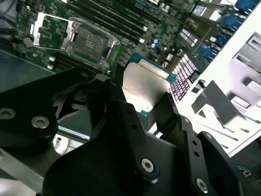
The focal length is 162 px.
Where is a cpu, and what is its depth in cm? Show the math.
Pixel: (145, 83)
Edge pixels: (125, 67), (160, 99)
Span in pixels = sqrt((160 - 125)**2 + (99 - 67)**2) = 47 px
True span ~ 4.5 cm
Depth = focal length * true span / span in pixels = 162 * 4.5 / 47 = 15.5 cm
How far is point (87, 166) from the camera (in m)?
0.061
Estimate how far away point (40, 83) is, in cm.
8.4
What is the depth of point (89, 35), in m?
0.312
